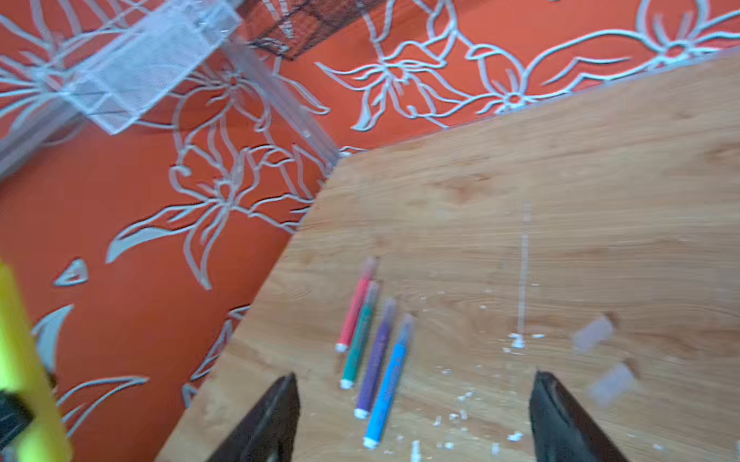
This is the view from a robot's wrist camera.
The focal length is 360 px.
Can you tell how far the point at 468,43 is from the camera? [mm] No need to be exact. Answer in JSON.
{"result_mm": 554}
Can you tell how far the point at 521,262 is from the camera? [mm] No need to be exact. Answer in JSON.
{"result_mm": 406}
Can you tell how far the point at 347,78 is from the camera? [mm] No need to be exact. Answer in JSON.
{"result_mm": 743}
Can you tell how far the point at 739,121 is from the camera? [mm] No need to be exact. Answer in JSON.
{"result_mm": 317}
